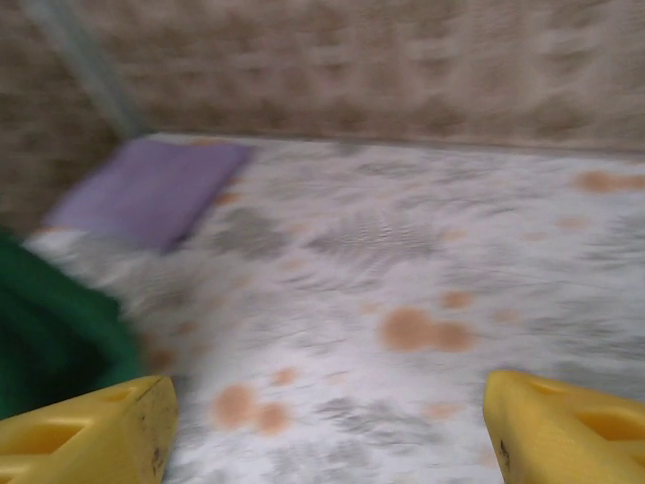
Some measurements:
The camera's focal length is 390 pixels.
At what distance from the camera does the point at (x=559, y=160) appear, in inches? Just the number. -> 17.8
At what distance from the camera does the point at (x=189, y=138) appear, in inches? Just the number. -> 29.6
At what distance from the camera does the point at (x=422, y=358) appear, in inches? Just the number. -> 13.4
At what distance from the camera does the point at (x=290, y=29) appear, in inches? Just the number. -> 20.9
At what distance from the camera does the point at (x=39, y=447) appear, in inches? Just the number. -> 2.7
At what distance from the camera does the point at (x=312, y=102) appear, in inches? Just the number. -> 24.0
